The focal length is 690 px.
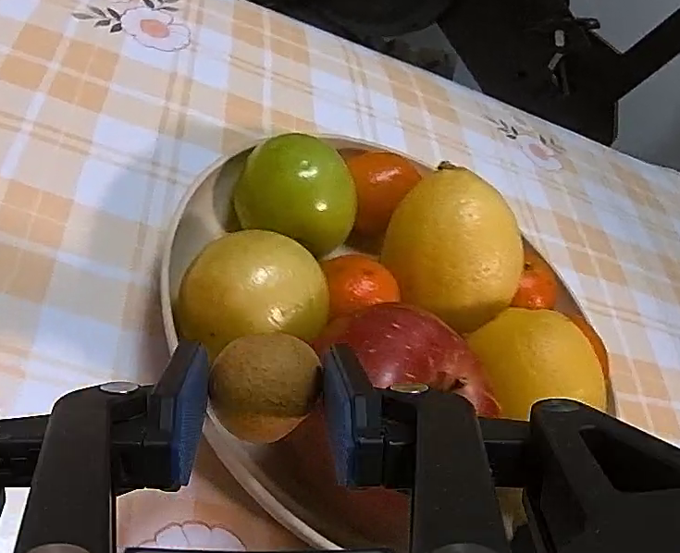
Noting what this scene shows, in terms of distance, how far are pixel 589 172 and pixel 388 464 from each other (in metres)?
0.420

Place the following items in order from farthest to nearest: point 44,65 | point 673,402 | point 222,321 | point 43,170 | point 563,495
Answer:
point 673,402 → point 44,65 → point 43,170 → point 222,321 → point 563,495

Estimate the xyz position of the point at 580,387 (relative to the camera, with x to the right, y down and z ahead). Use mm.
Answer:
(82, 39, 224)

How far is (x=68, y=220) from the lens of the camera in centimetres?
23.2

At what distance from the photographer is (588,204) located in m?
0.441

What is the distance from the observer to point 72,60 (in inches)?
11.24

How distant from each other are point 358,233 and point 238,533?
130mm

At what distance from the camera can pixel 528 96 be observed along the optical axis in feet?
4.040

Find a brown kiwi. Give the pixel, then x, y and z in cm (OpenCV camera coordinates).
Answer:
(266, 387), at (-1.5, 2.4, 14.6)

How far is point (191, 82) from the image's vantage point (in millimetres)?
317

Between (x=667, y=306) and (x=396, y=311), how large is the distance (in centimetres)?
29.0

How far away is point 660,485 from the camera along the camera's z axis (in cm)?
7.8

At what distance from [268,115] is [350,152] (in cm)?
5.9

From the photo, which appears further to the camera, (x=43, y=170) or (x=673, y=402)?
(x=673, y=402)

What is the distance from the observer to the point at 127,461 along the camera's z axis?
3.96 inches

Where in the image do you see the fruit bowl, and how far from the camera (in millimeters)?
(183, 215), 224 millimeters

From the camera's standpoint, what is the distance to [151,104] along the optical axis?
293 mm

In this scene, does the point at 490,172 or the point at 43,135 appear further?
the point at 490,172

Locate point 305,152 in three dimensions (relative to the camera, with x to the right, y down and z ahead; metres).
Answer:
(-0.012, -0.044, 0.244)
